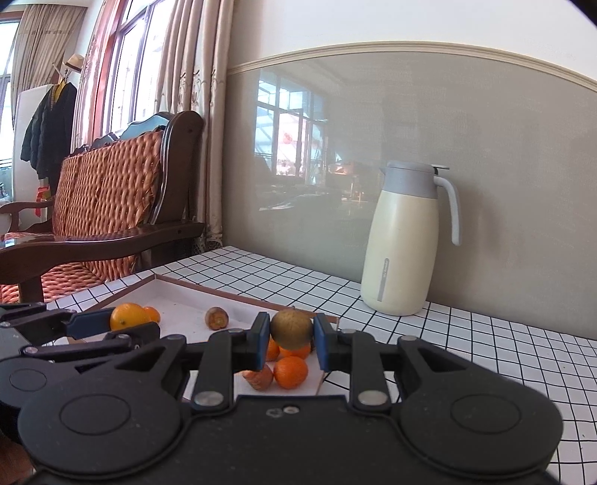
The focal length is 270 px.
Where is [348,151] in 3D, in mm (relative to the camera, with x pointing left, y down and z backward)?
(-134, -237, -611)

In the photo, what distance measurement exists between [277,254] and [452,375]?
2.387 feet

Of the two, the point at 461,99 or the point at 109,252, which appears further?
the point at 109,252

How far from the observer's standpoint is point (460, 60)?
40.8 cm

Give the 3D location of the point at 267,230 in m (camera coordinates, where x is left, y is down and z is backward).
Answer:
(0.067, -0.065, -0.786)

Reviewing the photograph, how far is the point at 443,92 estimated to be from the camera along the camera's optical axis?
1.494 feet

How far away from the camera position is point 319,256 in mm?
708

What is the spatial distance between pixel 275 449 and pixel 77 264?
1.343 m

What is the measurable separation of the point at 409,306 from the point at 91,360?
0.484 metres

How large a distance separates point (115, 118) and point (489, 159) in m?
2.283

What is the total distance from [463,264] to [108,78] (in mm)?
2444

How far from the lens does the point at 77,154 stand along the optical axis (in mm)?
1370

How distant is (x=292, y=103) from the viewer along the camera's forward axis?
0.659 meters

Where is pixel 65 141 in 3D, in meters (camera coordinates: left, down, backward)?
(1.846, -0.919, -1.580)

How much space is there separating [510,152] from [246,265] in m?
0.665

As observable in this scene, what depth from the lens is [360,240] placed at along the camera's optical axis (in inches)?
25.17

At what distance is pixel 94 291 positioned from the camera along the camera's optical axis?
463 millimetres

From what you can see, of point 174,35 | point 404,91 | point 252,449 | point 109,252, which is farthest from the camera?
point 174,35

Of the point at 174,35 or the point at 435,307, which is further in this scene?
the point at 174,35

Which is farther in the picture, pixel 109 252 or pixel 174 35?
pixel 174 35

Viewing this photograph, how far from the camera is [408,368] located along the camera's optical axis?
0.243ft

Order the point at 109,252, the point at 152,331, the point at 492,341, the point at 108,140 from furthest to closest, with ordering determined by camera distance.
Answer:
the point at 108,140 > the point at 109,252 > the point at 492,341 > the point at 152,331

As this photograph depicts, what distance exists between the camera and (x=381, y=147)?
565 mm
